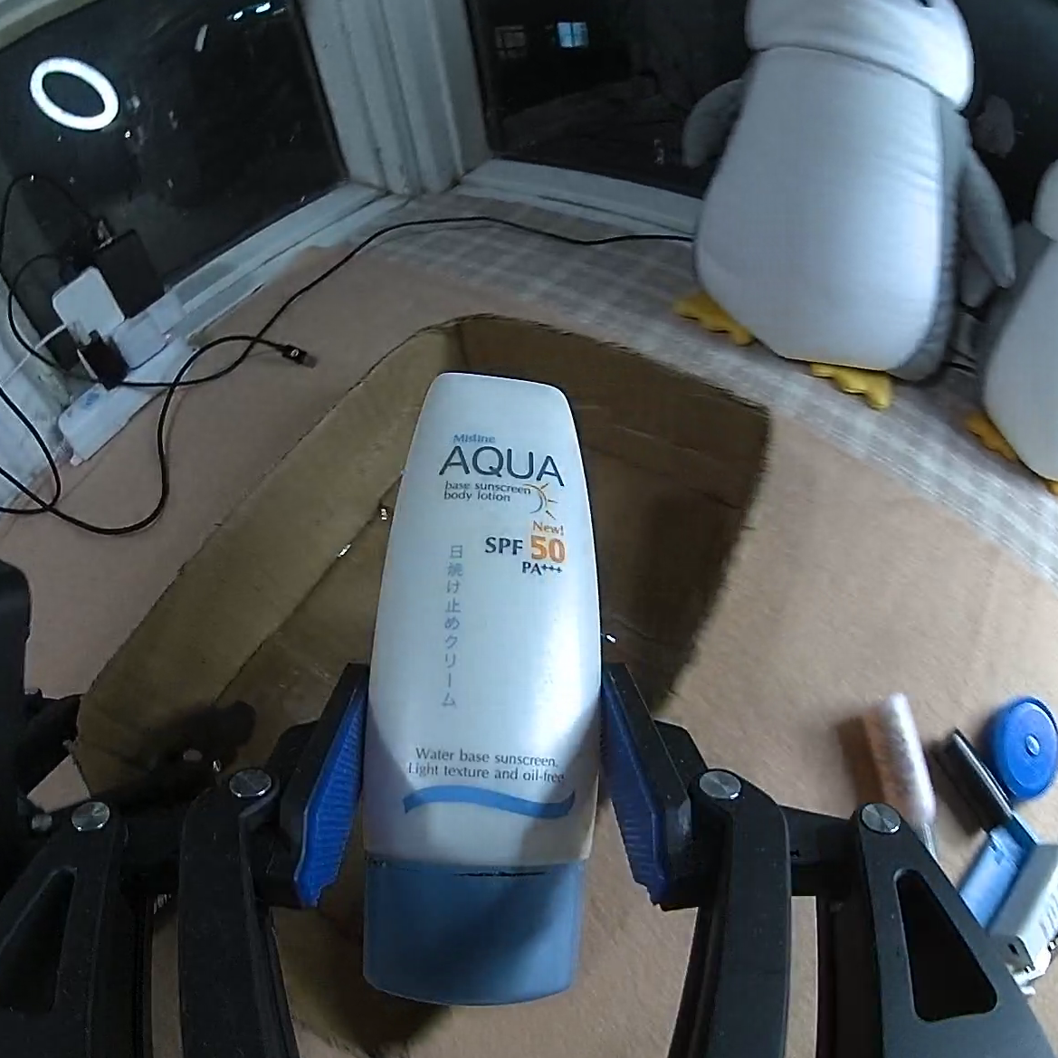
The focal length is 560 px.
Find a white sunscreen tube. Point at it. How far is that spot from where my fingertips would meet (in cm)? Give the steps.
Where the fingertips would meet: pixel (488, 686), depth ~ 12.9 cm
White sunscreen tube: pixel (478, 792), depth ~ 8.8 cm
Forward = object depth - fingertip depth = 8.8 - 12.9 = -4.1 cm
Right of the fingertips ~ -0.2 cm
Down from the fingertips ~ 0.7 cm
Straight-line distance = sqrt(forward**2 + right**2 + down**2) = sqrt((-4.1)**2 + (-0.2)**2 + 0.7**2) = 4.2 cm
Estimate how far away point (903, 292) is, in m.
0.220
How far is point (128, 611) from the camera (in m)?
0.265
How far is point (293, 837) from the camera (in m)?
0.067
